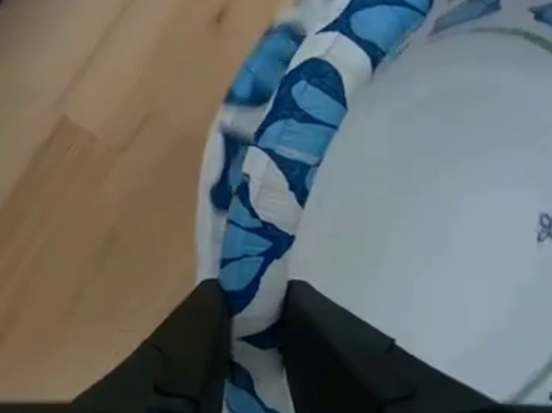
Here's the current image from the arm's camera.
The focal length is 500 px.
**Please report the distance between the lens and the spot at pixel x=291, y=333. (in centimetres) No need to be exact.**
I'd estimate 10 cm.

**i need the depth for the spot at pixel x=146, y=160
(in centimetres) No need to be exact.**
Estimated at 17 cm.

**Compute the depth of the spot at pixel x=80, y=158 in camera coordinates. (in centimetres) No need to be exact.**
Its depth is about 16 cm.

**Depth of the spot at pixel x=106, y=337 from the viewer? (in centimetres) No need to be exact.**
That's 16 cm.

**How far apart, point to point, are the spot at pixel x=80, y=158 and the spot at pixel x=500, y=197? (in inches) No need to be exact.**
Close to 5 in.

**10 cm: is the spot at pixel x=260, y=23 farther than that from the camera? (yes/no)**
yes

